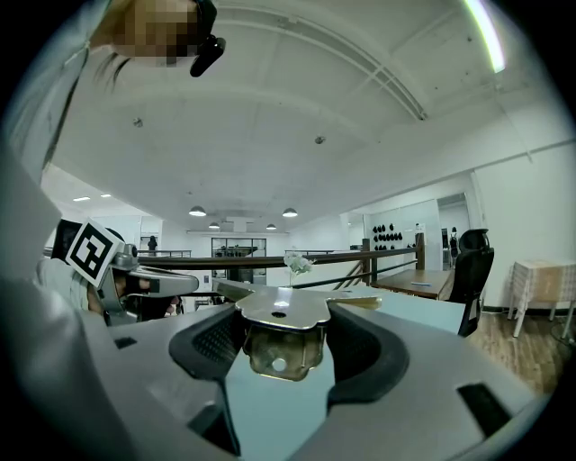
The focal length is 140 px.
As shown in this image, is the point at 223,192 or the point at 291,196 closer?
the point at 223,192

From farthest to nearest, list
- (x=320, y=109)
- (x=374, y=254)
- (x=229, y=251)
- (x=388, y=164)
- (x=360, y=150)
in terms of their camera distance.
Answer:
(x=229, y=251)
(x=360, y=150)
(x=388, y=164)
(x=320, y=109)
(x=374, y=254)

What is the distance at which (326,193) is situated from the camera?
4.29m

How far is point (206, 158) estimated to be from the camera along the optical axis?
2.93 m

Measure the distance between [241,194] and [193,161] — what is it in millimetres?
2113

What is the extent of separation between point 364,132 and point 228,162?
11.220ft

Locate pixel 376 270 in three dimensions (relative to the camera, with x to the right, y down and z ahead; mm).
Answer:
(944, 387, 1292)

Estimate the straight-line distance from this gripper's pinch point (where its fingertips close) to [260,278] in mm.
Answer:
7780

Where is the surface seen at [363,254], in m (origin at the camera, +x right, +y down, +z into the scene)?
(0.725, 0.193, 1.226)

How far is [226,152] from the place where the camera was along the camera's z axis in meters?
2.87

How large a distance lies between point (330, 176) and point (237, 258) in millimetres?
4152

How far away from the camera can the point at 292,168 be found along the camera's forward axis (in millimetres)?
3731

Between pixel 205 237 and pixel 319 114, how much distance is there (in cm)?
658.4

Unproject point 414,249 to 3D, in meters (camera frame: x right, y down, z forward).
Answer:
(2.014, 0.244, 1.717)

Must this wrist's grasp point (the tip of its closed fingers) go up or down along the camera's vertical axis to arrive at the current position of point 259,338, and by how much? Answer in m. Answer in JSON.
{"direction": "down", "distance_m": 0.022}

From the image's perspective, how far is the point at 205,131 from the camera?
2169 millimetres

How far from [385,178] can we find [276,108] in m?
2.61

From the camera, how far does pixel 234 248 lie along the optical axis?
6376 millimetres

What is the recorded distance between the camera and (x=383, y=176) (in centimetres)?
250.0

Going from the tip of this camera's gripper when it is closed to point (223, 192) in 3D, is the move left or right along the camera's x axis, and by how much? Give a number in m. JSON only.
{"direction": "left", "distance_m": 2.340}

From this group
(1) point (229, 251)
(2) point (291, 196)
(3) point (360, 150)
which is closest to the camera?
(3) point (360, 150)

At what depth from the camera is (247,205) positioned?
18.801ft

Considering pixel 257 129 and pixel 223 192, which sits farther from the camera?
pixel 223 192

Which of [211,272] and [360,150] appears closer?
[360,150]

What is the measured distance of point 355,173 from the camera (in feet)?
10.47

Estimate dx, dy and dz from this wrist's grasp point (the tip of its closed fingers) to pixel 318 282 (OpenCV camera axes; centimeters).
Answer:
(24.1, 32.9, 93.7)

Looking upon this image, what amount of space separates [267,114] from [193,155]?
2082 millimetres
